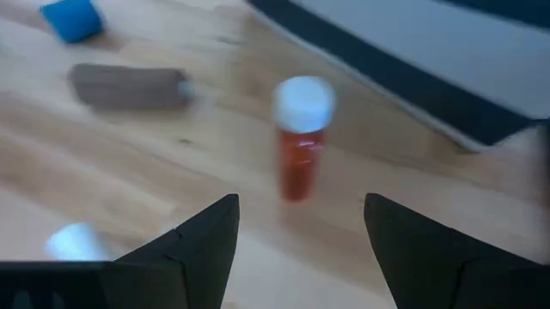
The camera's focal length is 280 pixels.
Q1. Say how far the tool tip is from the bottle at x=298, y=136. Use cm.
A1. 6.3cm in a straight line.

